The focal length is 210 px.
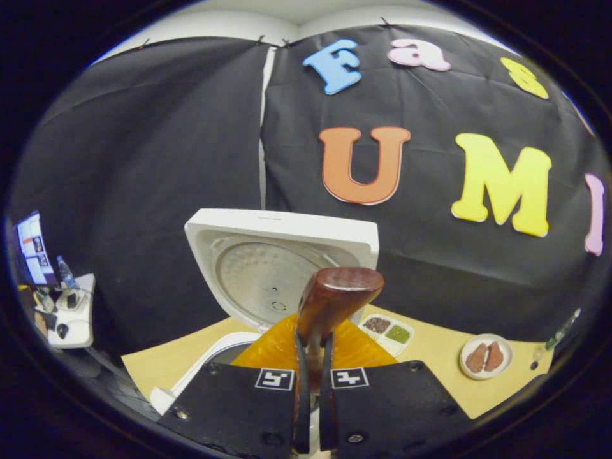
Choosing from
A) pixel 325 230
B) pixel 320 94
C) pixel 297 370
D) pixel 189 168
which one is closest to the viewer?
pixel 297 370

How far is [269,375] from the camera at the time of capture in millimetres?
62

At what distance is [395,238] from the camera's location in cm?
59.3

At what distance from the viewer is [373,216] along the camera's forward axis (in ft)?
2.047

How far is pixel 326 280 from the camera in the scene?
0.079 m

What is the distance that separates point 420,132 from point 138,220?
1.247 meters

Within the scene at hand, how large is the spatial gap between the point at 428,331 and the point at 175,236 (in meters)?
1.043

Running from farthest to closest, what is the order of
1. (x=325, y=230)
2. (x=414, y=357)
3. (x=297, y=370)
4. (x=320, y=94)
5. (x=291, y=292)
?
(x=320, y=94) > (x=414, y=357) > (x=291, y=292) > (x=325, y=230) > (x=297, y=370)

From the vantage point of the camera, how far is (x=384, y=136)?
548mm

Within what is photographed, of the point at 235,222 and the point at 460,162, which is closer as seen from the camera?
the point at 235,222

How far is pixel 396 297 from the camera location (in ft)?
1.978

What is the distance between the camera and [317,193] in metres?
0.716

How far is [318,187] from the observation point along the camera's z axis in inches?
27.91

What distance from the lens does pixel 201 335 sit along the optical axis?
1.353 feet

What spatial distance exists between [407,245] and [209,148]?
831 mm

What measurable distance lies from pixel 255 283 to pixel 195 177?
0.706 meters

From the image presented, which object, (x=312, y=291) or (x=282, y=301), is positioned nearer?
(x=312, y=291)

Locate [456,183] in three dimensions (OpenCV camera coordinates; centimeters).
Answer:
(43.8, -15.5, 46.4)

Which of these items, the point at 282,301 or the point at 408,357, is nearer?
the point at 282,301

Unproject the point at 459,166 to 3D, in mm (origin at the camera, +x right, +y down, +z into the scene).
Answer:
(453, -215, 447)

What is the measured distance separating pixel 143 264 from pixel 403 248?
1.186 m

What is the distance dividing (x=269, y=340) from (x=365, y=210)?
23.41 inches

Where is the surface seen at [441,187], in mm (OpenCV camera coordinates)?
(398, -145, 492)
